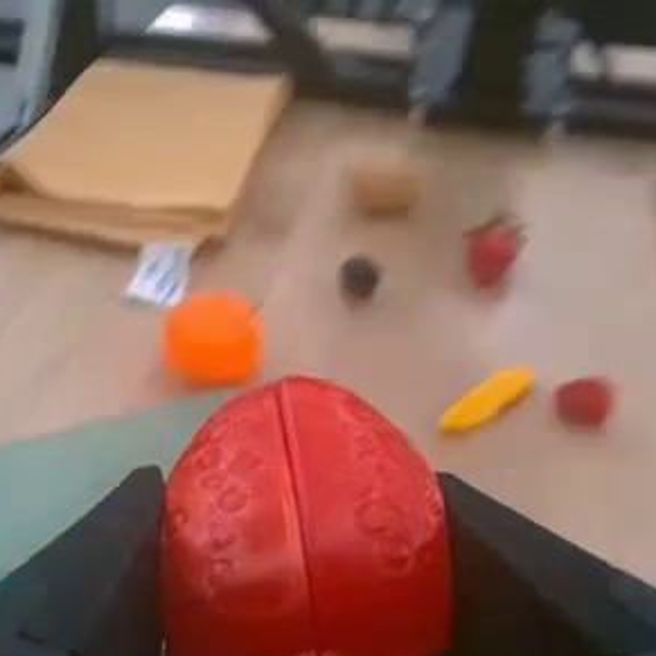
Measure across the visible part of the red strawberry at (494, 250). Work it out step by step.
True size ≈ 4.1 cm
Endpoints: (494, 217), (494, 285)
Size in pixels = 285 - 217 = 68 px
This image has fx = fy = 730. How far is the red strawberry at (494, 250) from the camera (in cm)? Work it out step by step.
Distance from the camera = focal length · true size / size in pixels = 730 · 4.1 / 68 = 44.0 cm
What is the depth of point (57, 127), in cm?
55.6
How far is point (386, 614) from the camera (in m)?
0.080
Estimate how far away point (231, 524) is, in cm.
8.4
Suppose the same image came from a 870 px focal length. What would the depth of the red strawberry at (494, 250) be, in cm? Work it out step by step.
Distance from the camera = focal length · true size / size in pixels = 870 · 4.1 / 68 = 52.5 cm
